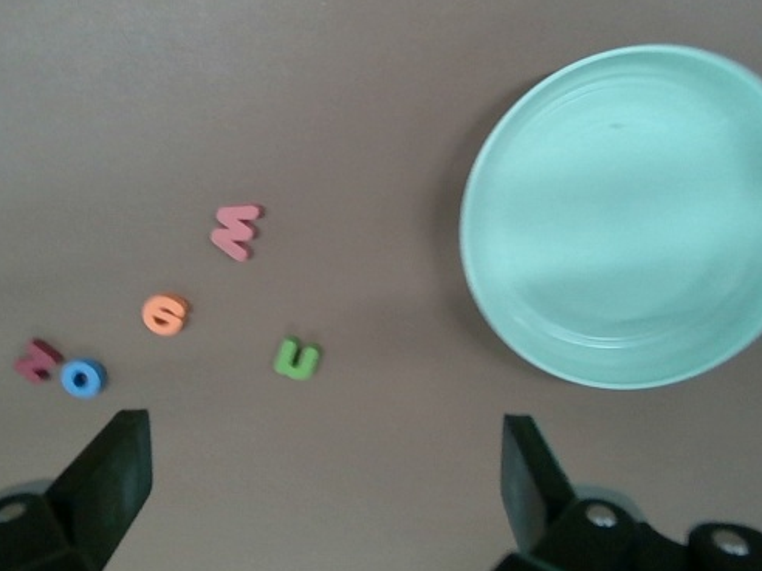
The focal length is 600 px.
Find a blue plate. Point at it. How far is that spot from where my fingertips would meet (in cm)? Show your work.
Where the fingertips would meet: pixel (331, 427), depth ≈ 16.4 cm
Blue plate: pixel (640, 214), depth ≈ 35.5 cm
Forward = object depth − fingertip depth = 35.5 − 16.4 = 19.1 cm
Right of the fingertips ≈ 17.1 cm
Down from the fingertips ≈ -5.7 cm
Distance = √(forward² + right² + down²) = √(19.1² + 17.1² + (-5.7)²) = 26.3 cm
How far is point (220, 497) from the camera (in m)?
0.408
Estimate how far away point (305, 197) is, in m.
0.364
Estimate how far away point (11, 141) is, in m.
0.363
